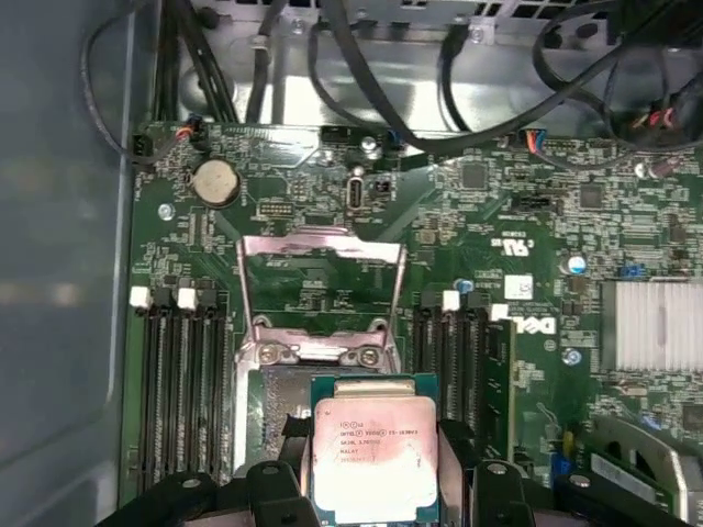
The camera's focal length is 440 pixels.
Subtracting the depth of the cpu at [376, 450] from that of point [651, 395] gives 58 mm.
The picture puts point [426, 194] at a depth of 210 mm.
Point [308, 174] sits 209 mm from the camera.
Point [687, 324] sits 200 mm from the camera.
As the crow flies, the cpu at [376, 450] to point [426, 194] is 119 mm.
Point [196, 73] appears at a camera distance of 224 mm.
